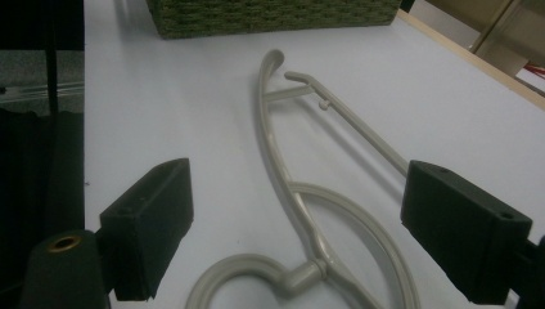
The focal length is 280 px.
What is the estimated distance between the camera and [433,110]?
31.7 centimetres

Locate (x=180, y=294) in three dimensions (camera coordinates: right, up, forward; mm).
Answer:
(-51, -78, 154)

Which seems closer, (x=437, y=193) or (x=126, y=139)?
(x=437, y=193)

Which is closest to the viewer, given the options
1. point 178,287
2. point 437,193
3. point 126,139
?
point 437,193

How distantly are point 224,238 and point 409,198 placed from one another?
0.121 metres

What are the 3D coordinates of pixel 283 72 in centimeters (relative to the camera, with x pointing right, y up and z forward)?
(1.3, 9.4, 32.3)

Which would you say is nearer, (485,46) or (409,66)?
(409,66)

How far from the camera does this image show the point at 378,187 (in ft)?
0.747

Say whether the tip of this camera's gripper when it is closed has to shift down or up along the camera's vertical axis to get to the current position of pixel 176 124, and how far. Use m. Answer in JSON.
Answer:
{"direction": "up", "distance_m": 0.032}

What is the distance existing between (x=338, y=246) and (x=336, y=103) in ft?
0.488

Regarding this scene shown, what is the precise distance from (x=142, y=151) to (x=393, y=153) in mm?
213

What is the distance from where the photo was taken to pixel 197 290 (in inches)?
6.09

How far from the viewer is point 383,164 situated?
0.247 metres

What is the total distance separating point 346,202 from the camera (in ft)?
0.683

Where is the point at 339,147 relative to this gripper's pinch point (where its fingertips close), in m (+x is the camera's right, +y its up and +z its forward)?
(0.052, 0.013, 0.140)

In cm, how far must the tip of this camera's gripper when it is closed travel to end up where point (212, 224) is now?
9.6

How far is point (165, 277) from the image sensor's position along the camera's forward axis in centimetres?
15.9

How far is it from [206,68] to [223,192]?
161 mm

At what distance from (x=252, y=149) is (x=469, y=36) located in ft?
5.797

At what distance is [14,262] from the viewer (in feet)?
0.631

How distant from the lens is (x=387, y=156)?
0.250m

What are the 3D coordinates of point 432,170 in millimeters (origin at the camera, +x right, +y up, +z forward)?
(51, -5, 88)

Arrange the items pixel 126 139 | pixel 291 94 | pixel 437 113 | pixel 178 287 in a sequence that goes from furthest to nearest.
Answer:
1. pixel 437 113
2. pixel 291 94
3. pixel 126 139
4. pixel 178 287

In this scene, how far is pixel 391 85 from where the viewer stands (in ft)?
1.117

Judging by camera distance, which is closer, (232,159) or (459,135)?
(232,159)

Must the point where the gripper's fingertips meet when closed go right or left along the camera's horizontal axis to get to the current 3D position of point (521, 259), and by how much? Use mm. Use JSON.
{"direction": "right", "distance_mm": 49}

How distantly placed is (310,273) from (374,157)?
0.130m
